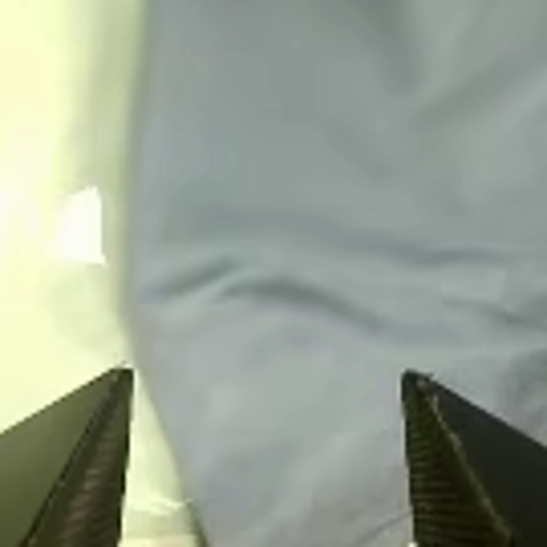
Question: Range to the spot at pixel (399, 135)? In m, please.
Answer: 0.273 m

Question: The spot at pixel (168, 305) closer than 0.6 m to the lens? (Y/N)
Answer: Y

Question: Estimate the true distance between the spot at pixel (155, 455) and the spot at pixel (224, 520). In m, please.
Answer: 0.048 m

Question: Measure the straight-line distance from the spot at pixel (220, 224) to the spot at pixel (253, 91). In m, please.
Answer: 0.040 m

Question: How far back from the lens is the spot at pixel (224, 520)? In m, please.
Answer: 0.346 m

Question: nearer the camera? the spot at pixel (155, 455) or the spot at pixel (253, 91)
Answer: The spot at pixel (253, 91)

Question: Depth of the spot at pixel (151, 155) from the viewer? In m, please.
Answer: 0.240 m

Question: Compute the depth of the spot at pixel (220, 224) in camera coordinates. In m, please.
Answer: 0.263 m

